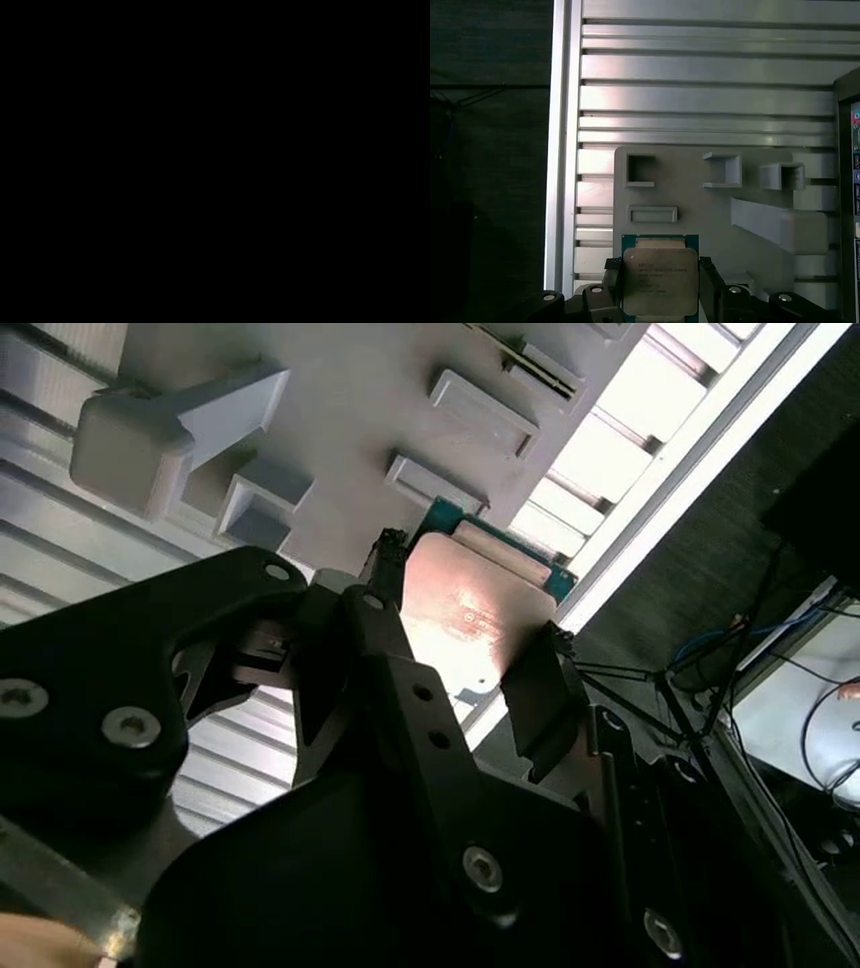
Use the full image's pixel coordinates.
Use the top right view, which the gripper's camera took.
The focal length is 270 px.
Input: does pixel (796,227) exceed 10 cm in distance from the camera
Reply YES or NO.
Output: YES.
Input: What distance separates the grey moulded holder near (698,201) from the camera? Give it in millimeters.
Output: About 320 mm.
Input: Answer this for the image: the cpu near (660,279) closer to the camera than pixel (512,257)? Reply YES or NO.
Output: YES.
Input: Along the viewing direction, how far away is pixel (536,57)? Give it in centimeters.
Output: About 120.4 cm.
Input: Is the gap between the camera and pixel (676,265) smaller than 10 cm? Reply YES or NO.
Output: NO.
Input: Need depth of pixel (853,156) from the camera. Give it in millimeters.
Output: About 310 mm.
